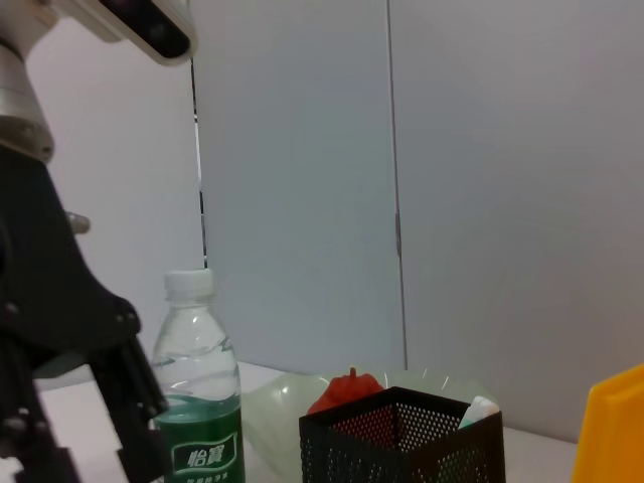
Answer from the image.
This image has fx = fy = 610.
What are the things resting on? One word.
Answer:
Table
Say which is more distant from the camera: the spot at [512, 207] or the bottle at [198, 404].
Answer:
The spot at [512, 207].
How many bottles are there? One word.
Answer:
One
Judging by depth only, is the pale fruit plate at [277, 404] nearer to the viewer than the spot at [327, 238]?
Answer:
Yes.
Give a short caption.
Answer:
Bottle beside a black mesh basket
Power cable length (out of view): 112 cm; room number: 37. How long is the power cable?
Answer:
The power cable is 112 cm long.
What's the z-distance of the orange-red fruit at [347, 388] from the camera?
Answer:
Roughly 50.7 centimetres.
